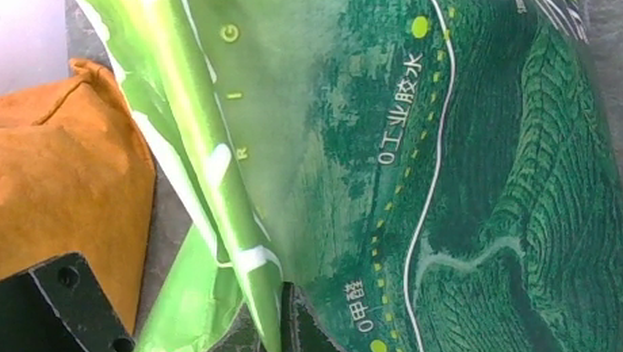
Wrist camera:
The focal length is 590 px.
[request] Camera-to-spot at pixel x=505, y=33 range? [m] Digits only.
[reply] 0.184
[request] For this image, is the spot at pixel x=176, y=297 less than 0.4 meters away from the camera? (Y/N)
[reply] Y.
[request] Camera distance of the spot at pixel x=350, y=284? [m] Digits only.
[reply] 0.159
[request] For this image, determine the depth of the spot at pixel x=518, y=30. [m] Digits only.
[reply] 0.187
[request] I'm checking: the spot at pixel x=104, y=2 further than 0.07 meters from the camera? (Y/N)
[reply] Y.
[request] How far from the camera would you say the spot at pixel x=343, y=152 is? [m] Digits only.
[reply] 0.159
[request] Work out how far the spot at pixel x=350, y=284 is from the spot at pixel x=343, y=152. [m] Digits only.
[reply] 0.036
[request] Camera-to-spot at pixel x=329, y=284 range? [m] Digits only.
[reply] 0.154
